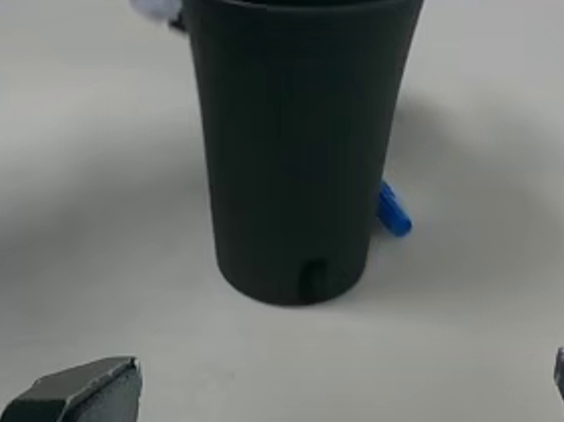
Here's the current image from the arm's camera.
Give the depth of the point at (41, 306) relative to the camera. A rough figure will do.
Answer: About 290 mm.
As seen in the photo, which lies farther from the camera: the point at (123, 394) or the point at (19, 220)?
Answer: The point at (19, 220) is deeper.
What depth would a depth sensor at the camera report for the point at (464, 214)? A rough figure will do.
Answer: That's 347 mm.
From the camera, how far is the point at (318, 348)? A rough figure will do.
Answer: That's 271 mm.
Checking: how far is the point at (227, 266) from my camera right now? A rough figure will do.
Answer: 298 mm or so.
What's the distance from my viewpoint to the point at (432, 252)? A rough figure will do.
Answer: 322 mm from the camera.
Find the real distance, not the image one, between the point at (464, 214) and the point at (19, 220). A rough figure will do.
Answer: Around 192 mm, point to point.
